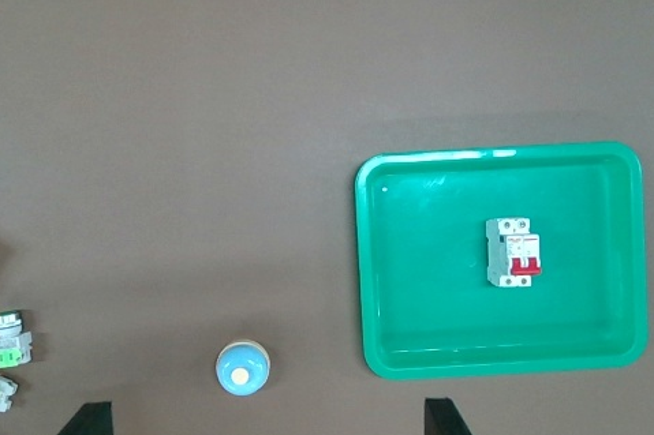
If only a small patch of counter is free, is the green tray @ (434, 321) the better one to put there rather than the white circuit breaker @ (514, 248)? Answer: no
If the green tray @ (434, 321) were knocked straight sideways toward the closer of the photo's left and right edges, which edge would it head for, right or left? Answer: right
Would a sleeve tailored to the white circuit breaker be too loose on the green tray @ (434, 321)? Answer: no
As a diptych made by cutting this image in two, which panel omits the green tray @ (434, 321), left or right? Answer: left
